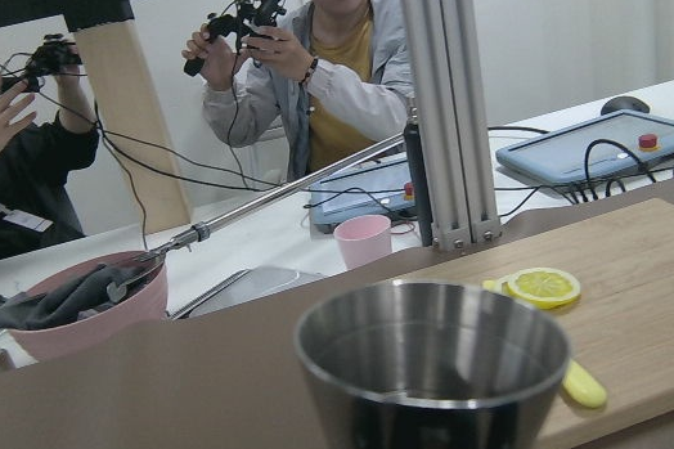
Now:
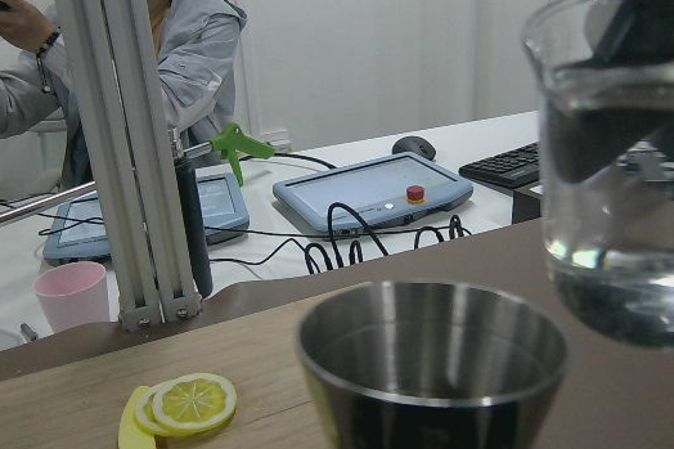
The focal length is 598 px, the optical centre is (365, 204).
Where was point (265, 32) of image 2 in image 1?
hidden
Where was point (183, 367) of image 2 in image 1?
[514, 267]
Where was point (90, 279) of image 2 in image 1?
[379, 226]
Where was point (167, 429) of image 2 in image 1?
[532, 302]
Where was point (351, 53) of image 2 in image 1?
[519, 38]
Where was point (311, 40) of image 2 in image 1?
[479, 31]
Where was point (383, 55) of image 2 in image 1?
[552, 37]
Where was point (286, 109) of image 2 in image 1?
hidden
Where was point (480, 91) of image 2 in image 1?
[663, 59]
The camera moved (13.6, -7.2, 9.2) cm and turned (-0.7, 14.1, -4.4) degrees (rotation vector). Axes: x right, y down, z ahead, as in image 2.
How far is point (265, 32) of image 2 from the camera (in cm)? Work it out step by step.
Same point in image 1: hidden, so can't triangulate
Depth ≈ 246.1 cm
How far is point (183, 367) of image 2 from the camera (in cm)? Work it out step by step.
Same point in image 1: (514, 267)
Lens distortion: small
Without the rotation = (514, 267) rotated by (0.7, -14.1, 4.4) degrees = (359, 263)
Parallax in x = 359 − 183 = 176 px
Pixels from centre = 359 − 365 = -6 px
Depth = (focal length × move right − pixels from centre × move ahead) / parallax = (598 × 13.6 − (-6) × 9.2) / 176 = (8132.8 − (-55.2)) / 176 = 8188 / 176 = 46.5 cm
